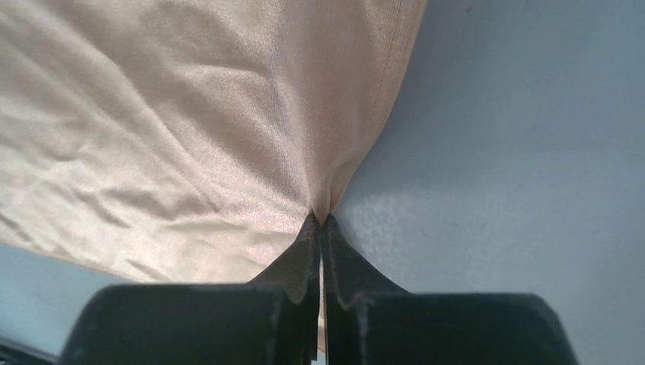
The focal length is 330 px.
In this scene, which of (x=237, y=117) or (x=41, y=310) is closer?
(x=237, y=117)

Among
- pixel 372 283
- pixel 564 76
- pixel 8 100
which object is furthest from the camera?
pixel 8 100

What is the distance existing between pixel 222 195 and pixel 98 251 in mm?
145

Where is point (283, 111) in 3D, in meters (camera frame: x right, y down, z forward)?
(-0.017, -0.028, 0.129)

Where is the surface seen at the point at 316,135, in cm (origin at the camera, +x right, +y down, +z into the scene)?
(-0.4, -1.9, 13.0)

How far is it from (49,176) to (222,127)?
14.5cm

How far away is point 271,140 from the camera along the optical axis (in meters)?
0.138

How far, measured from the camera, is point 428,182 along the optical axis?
5.15 inches

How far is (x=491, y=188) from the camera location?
12.4 centimetres

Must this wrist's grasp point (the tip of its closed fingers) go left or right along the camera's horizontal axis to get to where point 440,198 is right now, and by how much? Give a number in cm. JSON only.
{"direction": "right", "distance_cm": 4.8}

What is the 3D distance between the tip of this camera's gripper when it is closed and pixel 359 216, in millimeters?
17

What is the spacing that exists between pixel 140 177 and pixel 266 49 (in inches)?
4.37

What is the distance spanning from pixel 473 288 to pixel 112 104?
19.5 centimetres

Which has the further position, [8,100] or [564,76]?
[8,100]

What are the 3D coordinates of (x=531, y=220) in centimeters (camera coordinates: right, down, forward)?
(8.1, 1.5, 12.7)

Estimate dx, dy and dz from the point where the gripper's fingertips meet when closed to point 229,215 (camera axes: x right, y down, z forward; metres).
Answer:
(-0.050, 0.001, 0.025)

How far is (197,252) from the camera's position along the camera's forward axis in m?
0.206

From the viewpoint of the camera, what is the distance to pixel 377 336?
3.0 centimetres

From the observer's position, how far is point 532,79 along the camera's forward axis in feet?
0.327

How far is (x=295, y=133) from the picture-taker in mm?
133

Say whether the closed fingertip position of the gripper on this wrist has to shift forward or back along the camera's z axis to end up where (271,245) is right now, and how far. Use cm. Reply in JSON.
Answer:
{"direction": "forward", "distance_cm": 3.1}

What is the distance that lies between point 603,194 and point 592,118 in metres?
0.030

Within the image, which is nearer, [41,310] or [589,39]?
[589,39]

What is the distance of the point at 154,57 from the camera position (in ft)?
0.440

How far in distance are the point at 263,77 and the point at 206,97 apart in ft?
0.098

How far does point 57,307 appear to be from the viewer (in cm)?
34.9

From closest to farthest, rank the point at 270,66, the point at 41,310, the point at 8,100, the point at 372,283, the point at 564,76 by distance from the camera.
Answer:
1. the point at 372,283
2. the point at 564,76
3. the point at 270,66
4. the point at 8,100
5. the point at 41,310
